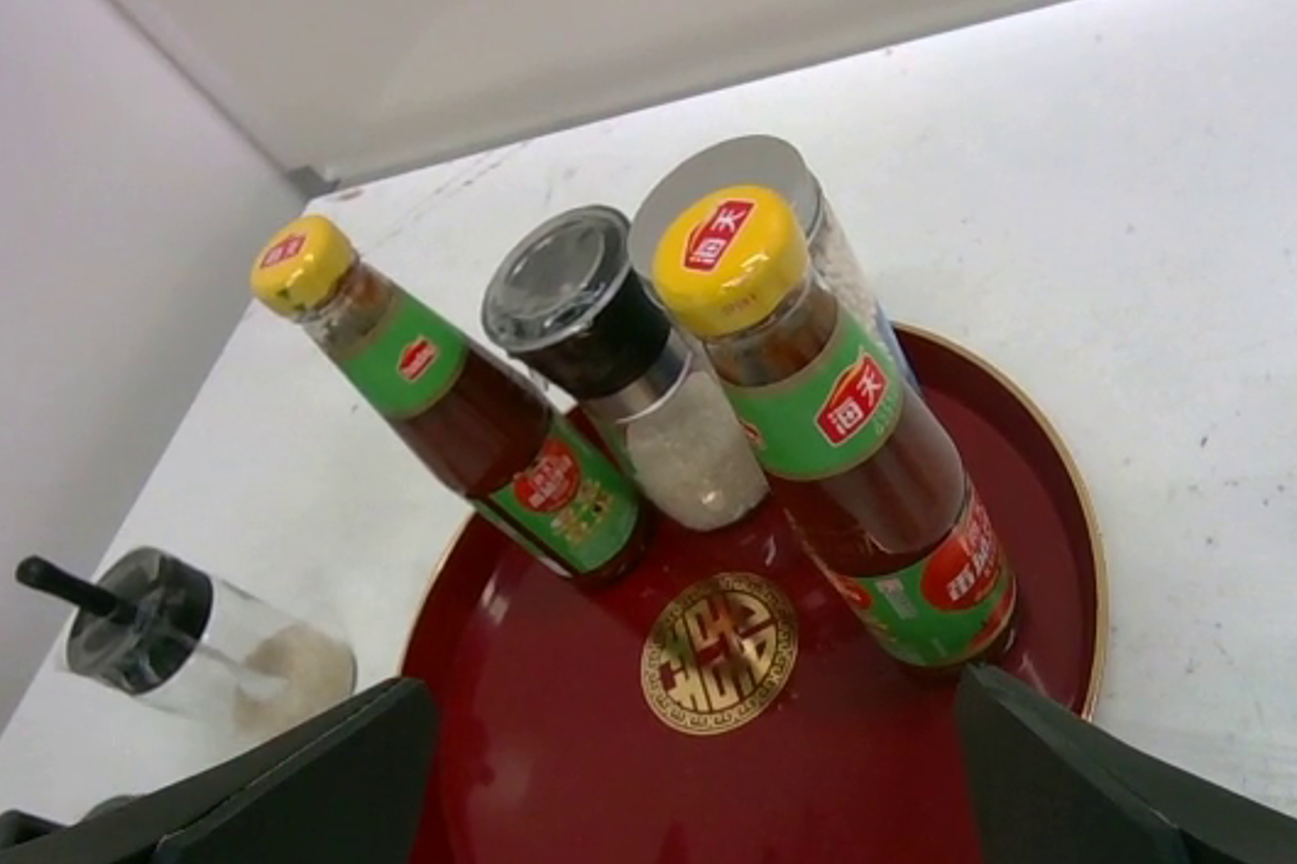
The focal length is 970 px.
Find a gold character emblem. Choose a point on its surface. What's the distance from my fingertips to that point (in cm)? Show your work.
Where the fingertips would meet: pixel (691, 693), depth ≈ 14.9 cm
Gold character emblem: pixel (718, 654), depth ≈ 38.6 cm
Ahead = object depth − fingertip depth = 38.6 − 14.9 = 23.7 cm
Right of the fingertips ≈ 0.3 cm
Down from the fingertips ≈ 1.5 cm
Straight-line distance = √(ahead² + right² + down²) = √(23.7² + 0.3² + 1.5²) = 23.7 cm
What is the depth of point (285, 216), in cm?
85.7
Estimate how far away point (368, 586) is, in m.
0.516
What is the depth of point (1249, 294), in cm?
35.7
